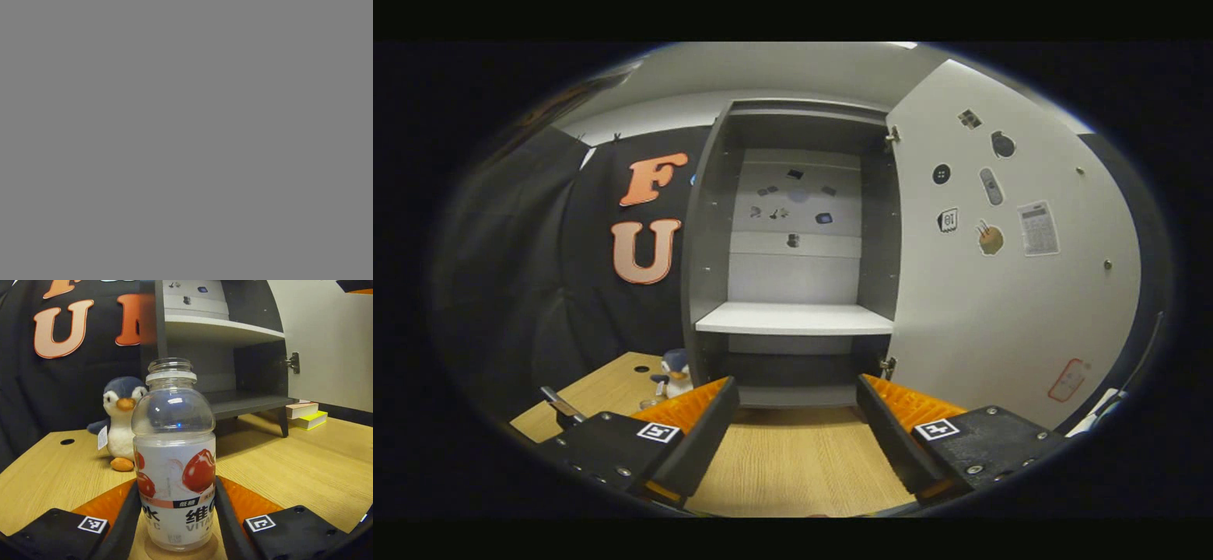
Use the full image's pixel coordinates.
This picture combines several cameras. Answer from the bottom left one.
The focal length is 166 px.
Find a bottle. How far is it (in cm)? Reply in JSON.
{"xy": [175, 459], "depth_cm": 9.9}
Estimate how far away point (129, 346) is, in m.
0.568
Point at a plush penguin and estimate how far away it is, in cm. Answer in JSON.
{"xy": [118, 420], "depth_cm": 29.3}
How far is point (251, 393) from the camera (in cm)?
40.4
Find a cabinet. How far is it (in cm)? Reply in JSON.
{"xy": [218, 330], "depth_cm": 28.7}
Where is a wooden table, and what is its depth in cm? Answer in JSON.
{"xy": [52, 475], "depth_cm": 25.3}
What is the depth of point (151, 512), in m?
0.106
